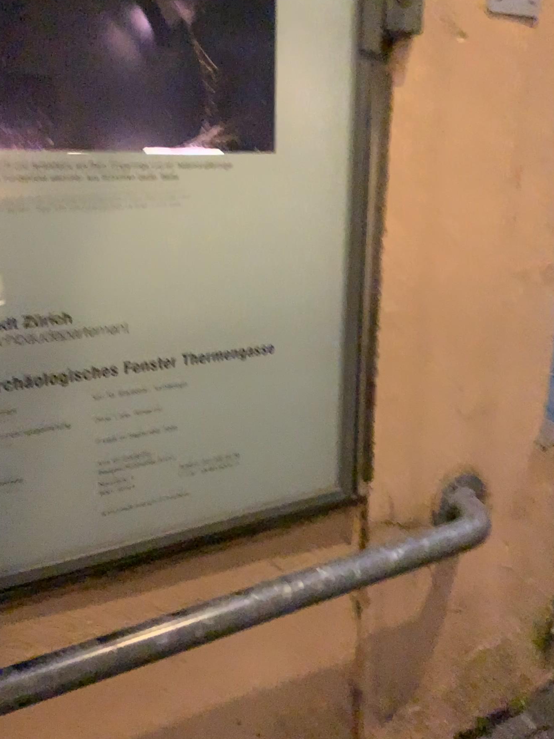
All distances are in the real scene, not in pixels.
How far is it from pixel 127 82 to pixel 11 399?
0.44m

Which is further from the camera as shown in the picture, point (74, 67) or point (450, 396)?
point (450, 396)

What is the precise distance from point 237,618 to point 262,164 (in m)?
0.50

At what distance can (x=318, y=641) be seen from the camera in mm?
959

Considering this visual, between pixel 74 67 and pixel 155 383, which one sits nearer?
pixel 155 383

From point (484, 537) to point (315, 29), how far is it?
0.74 m

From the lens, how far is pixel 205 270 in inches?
28.0

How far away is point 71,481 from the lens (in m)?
0.71

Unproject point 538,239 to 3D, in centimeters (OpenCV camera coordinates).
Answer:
(36, -18, 93)

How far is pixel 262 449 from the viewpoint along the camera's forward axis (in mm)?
811

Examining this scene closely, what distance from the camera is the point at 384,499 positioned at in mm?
927

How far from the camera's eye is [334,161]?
29.2 inches

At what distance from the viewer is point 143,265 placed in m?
0.68

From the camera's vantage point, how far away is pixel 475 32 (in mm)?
780

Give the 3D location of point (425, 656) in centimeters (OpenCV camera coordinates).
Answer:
(23, 45, 107)

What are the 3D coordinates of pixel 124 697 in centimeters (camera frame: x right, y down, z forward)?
(-19, 40, 83)

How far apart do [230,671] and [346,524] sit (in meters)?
0.25

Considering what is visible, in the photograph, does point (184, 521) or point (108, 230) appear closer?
point (108, 230)

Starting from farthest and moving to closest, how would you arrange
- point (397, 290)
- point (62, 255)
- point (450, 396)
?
point (450, 396) → point (397, 290) → point (62, 255)

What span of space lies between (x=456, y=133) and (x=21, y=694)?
78cm

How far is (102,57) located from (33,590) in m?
0.63

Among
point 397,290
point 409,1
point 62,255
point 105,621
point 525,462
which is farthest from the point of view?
point 525,462

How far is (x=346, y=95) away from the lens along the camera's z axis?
73 centimetres
